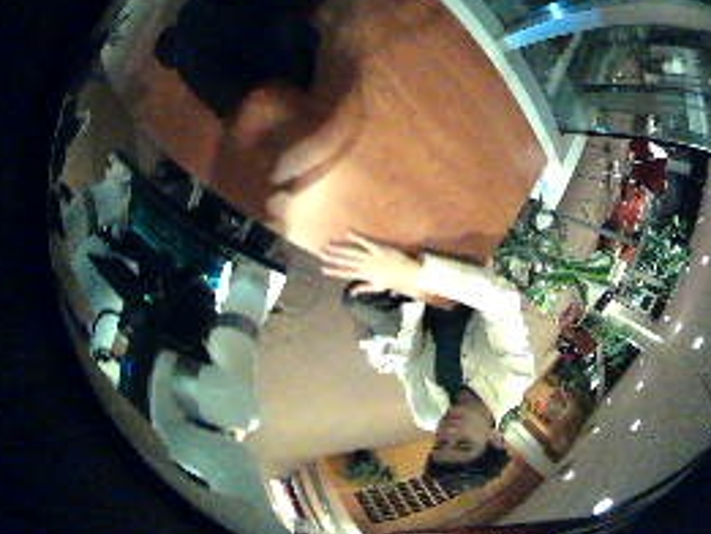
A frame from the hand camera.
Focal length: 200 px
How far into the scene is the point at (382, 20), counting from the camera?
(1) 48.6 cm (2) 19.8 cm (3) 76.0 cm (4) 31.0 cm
(2) 19.8 cm
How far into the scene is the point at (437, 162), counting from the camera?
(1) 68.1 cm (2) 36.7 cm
(2) 36.7 cm
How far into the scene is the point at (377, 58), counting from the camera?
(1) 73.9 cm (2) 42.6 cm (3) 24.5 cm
(3) 24.5 cm
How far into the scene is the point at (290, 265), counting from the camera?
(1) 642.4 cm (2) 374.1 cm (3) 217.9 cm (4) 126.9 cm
(4) 126.9 cm
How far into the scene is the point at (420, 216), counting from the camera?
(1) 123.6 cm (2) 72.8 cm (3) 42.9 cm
(3) 42.9 cm
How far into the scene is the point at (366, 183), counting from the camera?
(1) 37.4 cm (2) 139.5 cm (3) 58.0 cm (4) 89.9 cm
(1) 37.4 cm
